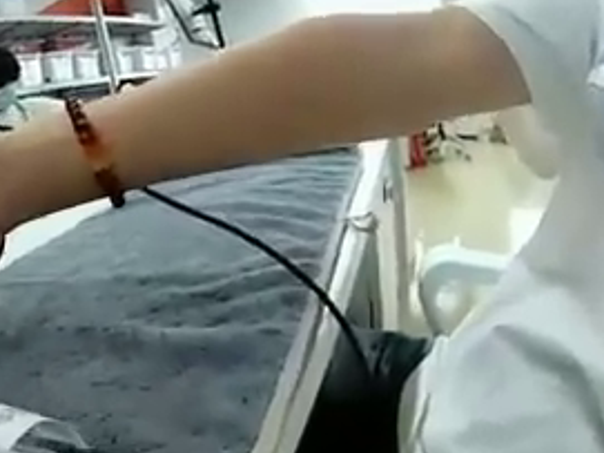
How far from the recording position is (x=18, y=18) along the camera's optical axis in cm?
262.3

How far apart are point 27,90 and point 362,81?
10.782ft

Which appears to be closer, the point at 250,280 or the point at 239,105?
the point at 239,105

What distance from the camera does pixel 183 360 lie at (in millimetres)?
211

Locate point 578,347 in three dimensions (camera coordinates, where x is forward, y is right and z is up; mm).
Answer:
(273, 192, -67)

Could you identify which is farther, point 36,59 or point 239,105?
point 36,59

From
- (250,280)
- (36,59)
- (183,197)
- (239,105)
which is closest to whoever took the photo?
(239,105)

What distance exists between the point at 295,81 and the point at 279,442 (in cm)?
17.9

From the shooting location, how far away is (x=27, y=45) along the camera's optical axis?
3.24 m

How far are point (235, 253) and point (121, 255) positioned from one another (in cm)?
10.6

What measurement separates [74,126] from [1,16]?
3.20 meters

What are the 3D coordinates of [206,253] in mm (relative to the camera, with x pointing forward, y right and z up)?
(355, -73, -20)

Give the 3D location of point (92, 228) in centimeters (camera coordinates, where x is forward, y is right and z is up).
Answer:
(49.3, -23.3, 0.3)

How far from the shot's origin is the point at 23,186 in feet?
0.71

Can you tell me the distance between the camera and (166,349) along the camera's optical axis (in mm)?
221

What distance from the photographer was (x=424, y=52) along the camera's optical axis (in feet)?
0.86

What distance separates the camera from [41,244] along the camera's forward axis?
494mm

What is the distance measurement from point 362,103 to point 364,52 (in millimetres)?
30

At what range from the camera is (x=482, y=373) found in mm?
334

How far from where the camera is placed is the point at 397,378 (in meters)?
0.45

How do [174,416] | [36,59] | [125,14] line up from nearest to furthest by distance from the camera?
1. [174,416]
2. [36,59]
3. [125,14]

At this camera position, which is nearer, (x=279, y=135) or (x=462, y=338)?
(x=279, y=135)

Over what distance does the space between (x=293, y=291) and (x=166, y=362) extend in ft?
0.30
